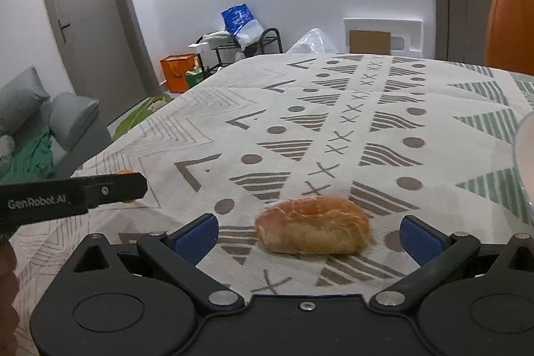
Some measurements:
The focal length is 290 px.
Judging by the image, how wide do you think the bread roll is in cm? -> Roughly 3.5 cm.
What is the longest measurement of the bread roll in cm? -> Roughly 6.9 cm.
Depth estimate for the white bowl, please. (Unit: cm) -> Roughly 16.1 cm.
Distance from the white bowl at pixel (528,141) to the bread roll at pixel (313,224) in cm? -> Roughly 16.4 cm.
